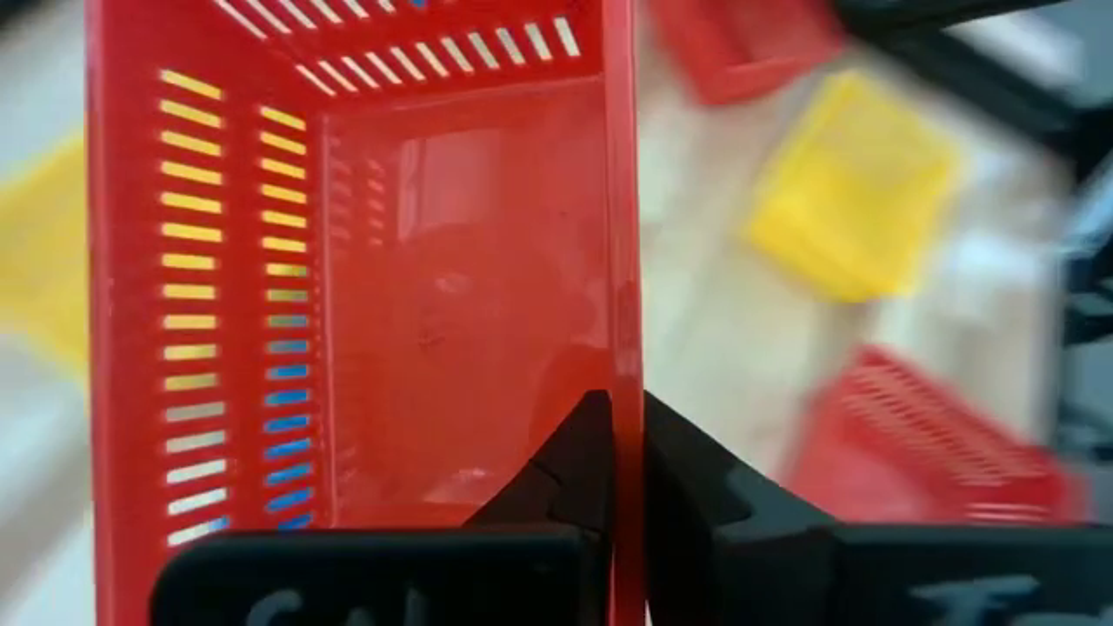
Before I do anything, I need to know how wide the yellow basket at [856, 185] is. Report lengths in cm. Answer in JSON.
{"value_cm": 13.7}
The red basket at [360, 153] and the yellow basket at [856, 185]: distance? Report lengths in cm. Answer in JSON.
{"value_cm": 42.1}
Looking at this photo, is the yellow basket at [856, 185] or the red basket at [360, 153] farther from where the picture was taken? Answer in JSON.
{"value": "yellow basket"}
